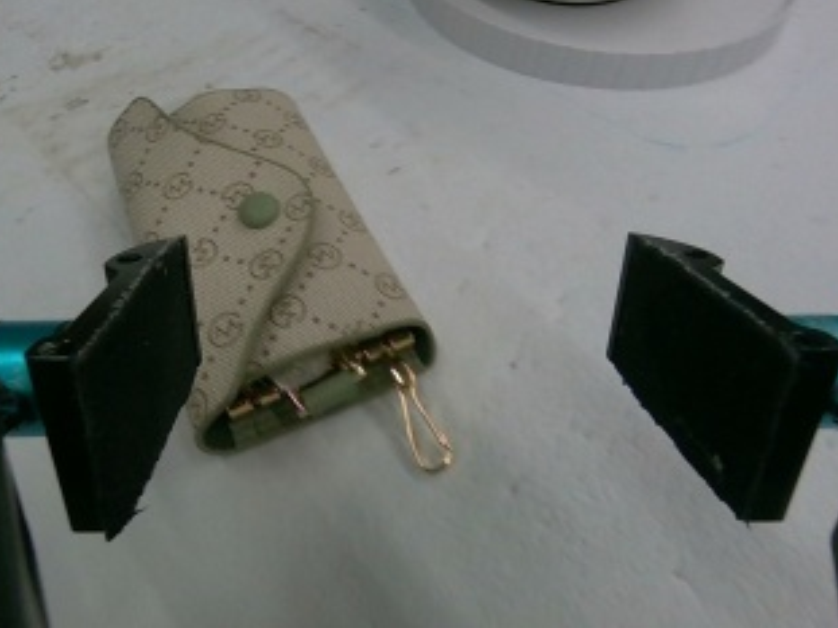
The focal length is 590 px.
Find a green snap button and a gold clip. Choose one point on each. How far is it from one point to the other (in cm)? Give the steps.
Green snap button: at (260, 203), depth ~ 14.2 cm
Gold clip: at (400, 370), depth ~ 14.9 cm
Gap across the image ~ 5.4 cm
Depth gap = 14.9 - 14.2 = 0.7 cm
Total distance = sqrt(gap across the image**2 + depth gap**2) = sqrt(5.4**2 + 0.7**2) = 5.4 cm
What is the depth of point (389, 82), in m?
0.226
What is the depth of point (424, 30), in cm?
24.7
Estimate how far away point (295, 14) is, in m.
0.255
